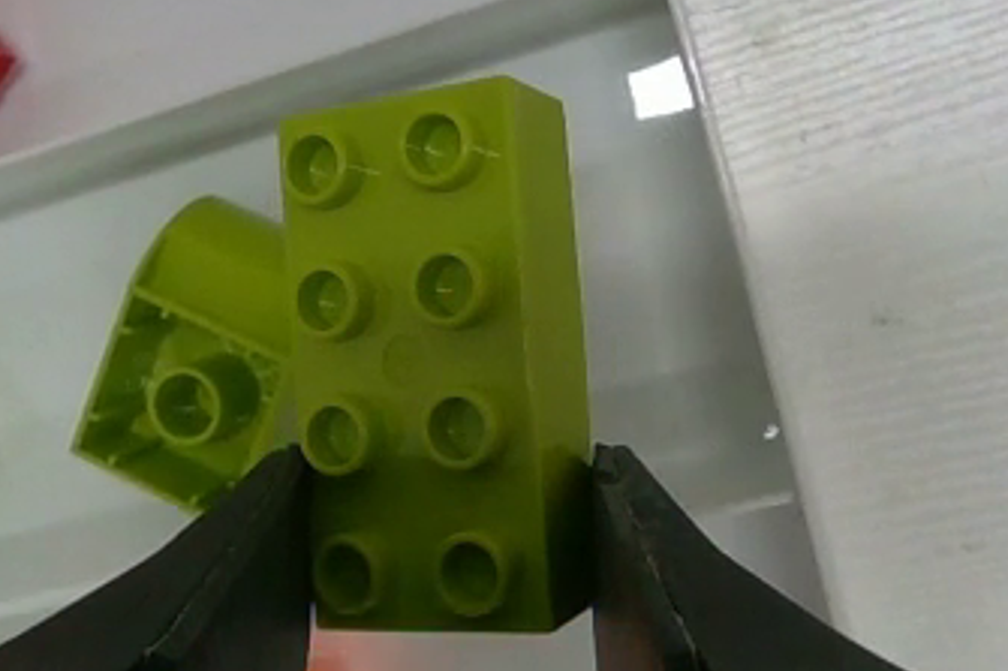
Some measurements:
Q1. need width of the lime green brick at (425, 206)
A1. About 1.3 inches

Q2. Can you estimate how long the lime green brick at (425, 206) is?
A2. About 2.4 inches

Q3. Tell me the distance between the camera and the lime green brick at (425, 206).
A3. About 5.4 inches

